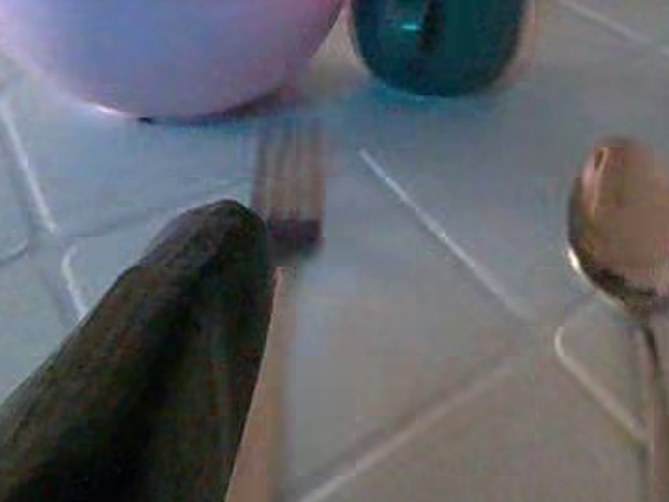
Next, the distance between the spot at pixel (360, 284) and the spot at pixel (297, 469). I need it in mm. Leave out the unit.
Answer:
61
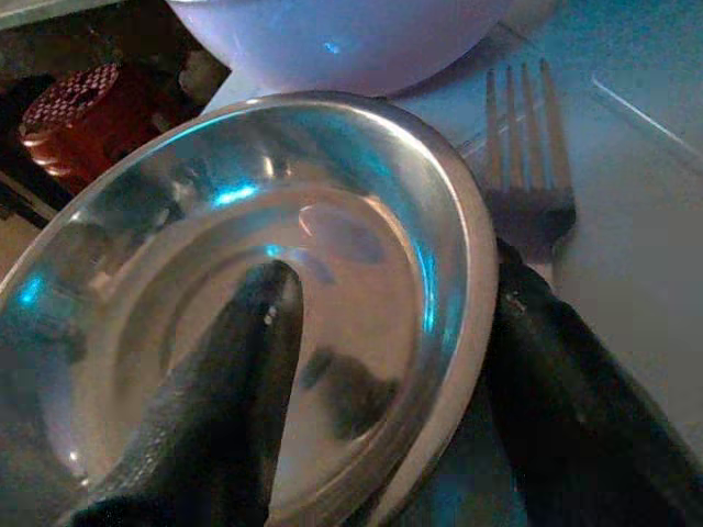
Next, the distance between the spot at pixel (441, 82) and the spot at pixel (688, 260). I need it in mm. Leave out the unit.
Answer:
103
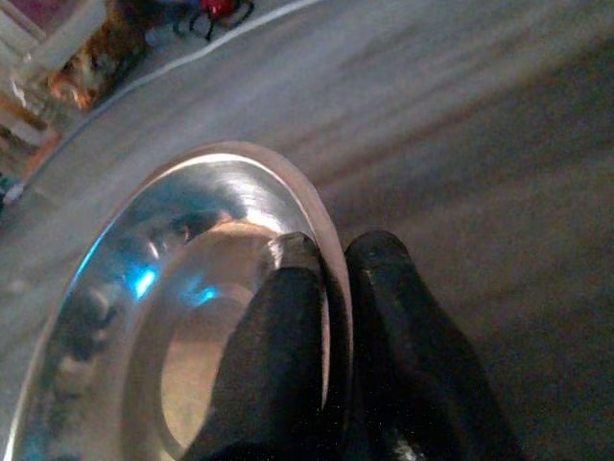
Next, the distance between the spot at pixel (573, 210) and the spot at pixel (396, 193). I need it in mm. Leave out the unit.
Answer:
44
